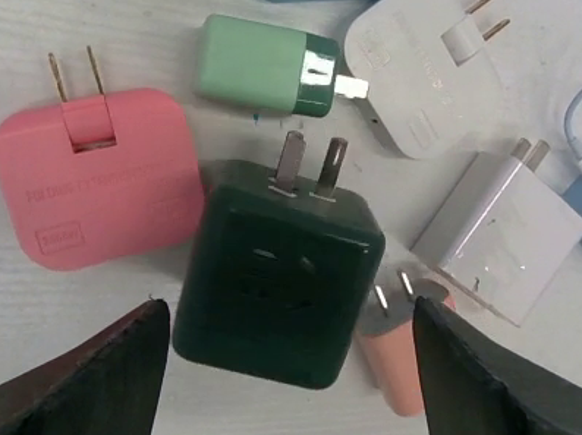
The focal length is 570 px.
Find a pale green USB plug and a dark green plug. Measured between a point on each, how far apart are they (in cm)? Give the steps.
Pale green USB plug: at (254, 65), depth ≈ 18.5 cm
Dark green plug: at (288, 252), depth ≈ 16.6 cm
Offset in the image plane ≈ 6.1 cm
Depth offset = 18.5 − 16.6 = 1.9 cm
Straight-line distance = √(offset in the image plane² + depth offset²) = √(6.1² + 1.9²) = 6.4 cm
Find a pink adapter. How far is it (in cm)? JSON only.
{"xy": [98, 177], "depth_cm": 19.5}
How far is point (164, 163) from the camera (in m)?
0.20
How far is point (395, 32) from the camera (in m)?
0.22
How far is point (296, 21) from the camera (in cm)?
22.0
